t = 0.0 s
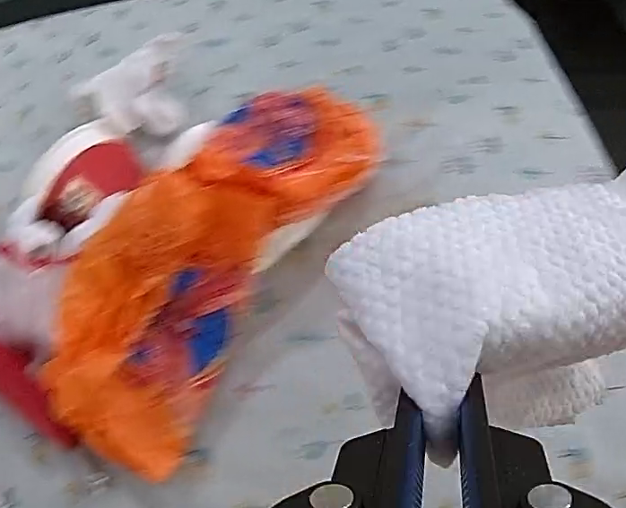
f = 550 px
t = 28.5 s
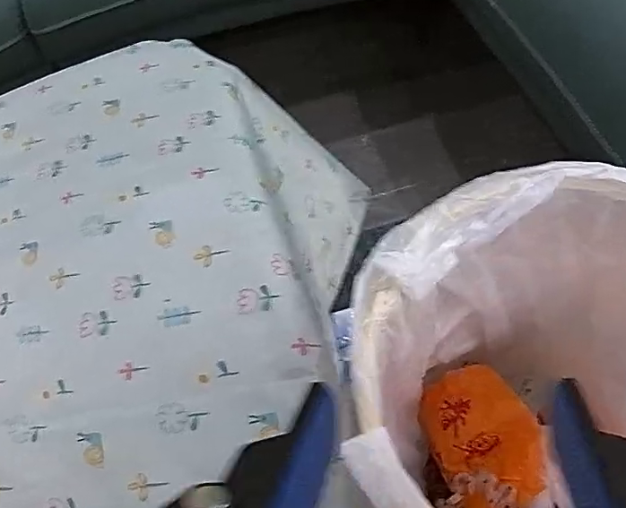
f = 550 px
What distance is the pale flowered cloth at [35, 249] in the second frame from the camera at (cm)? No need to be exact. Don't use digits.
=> Thirty-three centimetres
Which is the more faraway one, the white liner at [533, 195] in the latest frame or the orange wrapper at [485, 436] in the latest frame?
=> The orange wrapper
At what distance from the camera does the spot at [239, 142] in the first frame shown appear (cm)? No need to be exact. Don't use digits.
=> Thirty-one centimetres
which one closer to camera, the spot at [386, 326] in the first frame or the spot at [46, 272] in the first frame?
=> The spot at [386, 326] in the first frame
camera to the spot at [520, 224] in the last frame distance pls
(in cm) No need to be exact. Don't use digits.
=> Thirty centimetres
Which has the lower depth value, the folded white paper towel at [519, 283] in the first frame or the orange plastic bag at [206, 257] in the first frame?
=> The folded white paper towel
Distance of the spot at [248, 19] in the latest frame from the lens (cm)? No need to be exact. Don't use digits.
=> Eighty-eight centimetres
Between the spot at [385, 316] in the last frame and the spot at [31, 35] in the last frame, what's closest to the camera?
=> The spot at [385, 316] in the last frame
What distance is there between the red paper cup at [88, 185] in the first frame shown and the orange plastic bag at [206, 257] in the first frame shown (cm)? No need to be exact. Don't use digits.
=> Ten centimetres
